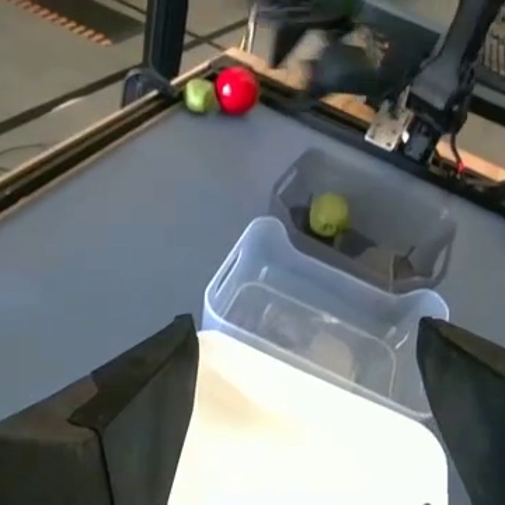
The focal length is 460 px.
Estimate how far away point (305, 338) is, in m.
0.436
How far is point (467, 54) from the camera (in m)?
0.617
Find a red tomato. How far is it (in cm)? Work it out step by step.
Position in the image: (234, 82)
Edges: (236, 66), (236, 114)
Span in pixels = 114 − 66 = 48 px
Actual span ≈ 7.1 cm
Depth = focal length × actual span ÷ span in pixels = 460 × 7.1 ÷ 48 = 68.0 cm
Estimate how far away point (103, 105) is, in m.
2.281
